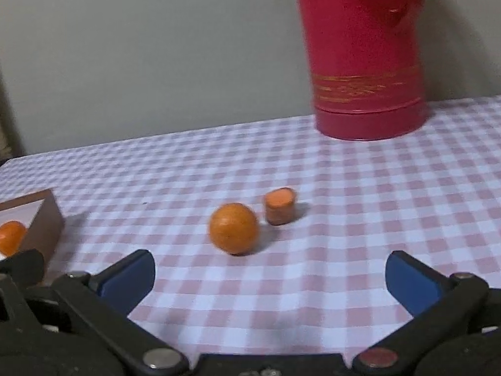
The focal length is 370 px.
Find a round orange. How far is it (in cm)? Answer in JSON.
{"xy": [232, 224], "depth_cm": 26.0}
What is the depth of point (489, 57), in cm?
48.3
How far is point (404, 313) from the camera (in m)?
0.192
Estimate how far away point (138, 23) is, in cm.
55.7
